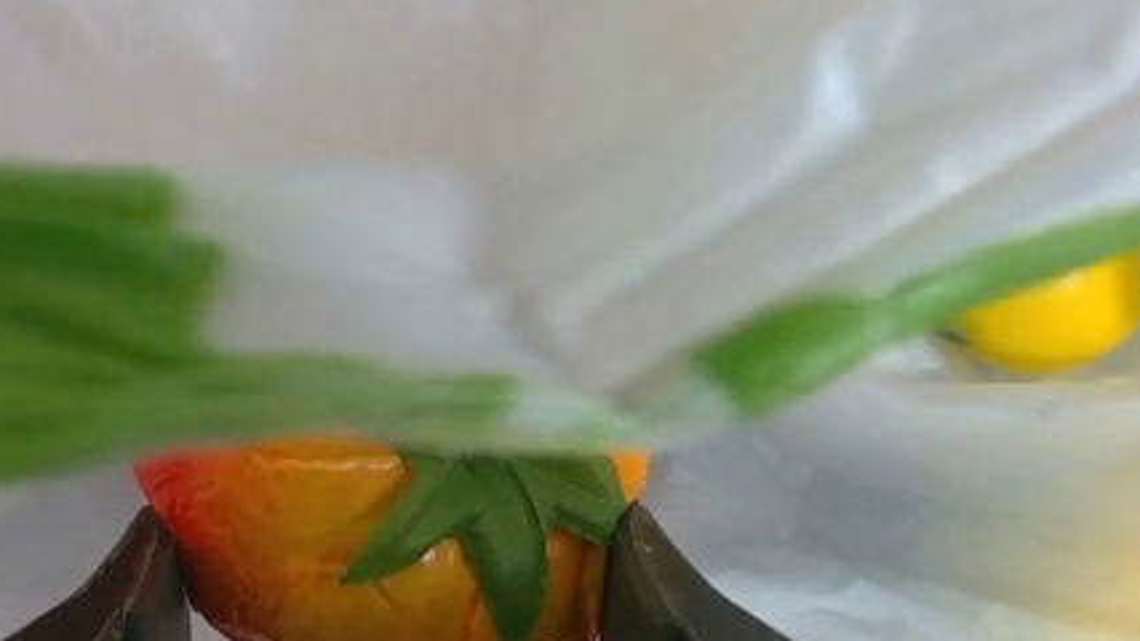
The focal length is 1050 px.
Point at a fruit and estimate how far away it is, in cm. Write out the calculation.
Position in the image: (415, 580)
Opposite edges: (186, 563), (602, 582)
Span in the image = √((602 - 186)² + (582 - 563)²) = 416 px
Real span ≈ 5.1 cm
Distance = focal length × real span / span in the image = 1050 × 5.1 / 416 = 12.9 cm
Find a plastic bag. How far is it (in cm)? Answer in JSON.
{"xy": [652, 49], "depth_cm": 18.7}
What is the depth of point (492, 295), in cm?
19.7
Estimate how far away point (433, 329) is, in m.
0.194
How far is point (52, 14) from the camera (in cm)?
16.6
